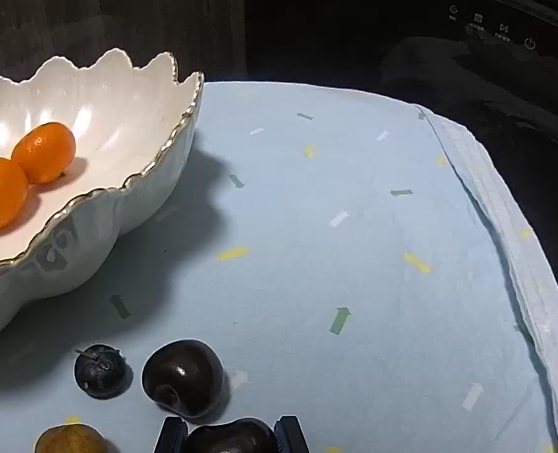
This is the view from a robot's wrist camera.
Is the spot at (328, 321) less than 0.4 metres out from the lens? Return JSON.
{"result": true}
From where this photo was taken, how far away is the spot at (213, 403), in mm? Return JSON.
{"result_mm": 121}
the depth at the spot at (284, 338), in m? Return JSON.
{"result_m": 0.155}
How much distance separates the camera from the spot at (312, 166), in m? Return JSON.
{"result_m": 0.260}
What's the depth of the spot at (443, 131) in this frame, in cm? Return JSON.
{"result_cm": 29.4}
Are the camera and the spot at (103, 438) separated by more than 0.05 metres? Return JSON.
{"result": true}
